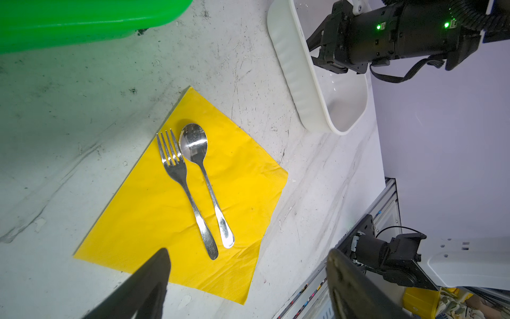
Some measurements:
the silver fork near (185, 190) horizontal side vs hand	left
the silver fork near (185, 190) depth along approach from the jaw tips (centimetres)	11.6
